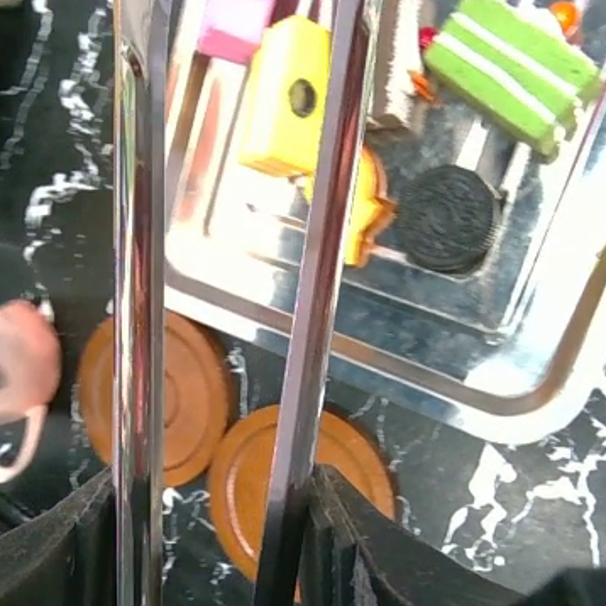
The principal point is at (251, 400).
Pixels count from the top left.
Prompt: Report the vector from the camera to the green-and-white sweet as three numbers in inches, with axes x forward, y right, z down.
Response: (10.4, 4.1, -5.3)

